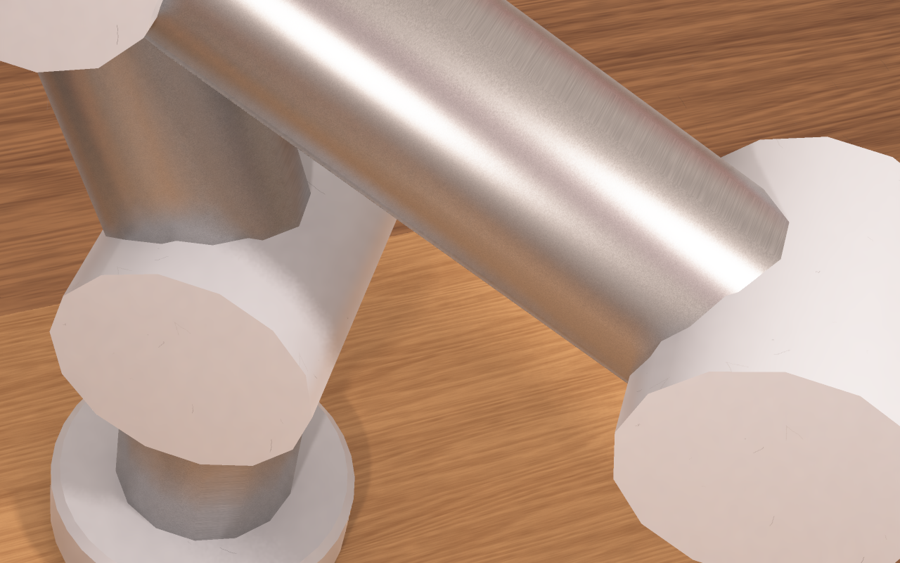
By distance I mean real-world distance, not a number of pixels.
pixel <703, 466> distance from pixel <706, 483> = 0.9 cm
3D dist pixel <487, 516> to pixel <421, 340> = 11.5 cm
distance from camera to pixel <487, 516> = 86.9 cm
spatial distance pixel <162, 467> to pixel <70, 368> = 8.1 cm
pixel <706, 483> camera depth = 58.6 cm
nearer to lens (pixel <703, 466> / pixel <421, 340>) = Pixel <703, 466>
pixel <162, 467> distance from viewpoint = 75.4 cm
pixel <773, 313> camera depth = 56.1 cm
